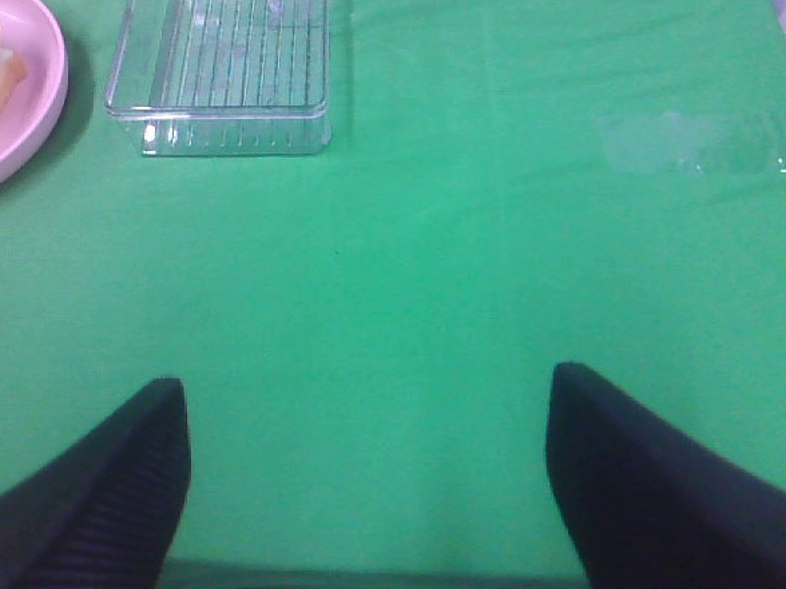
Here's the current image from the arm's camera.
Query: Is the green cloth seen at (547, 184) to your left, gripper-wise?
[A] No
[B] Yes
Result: A
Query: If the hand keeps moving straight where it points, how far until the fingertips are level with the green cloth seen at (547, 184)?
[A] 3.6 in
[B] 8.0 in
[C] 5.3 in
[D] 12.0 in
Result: D
